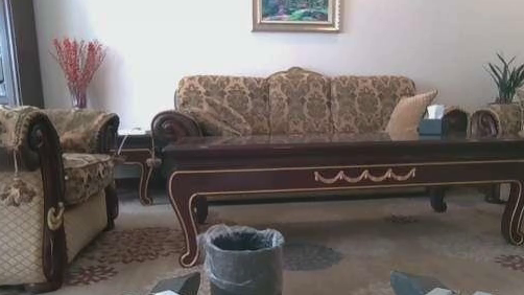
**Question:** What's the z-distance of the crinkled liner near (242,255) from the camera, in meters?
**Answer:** 1.07 meters

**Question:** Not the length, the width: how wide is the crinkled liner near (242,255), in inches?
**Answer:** 8 inches

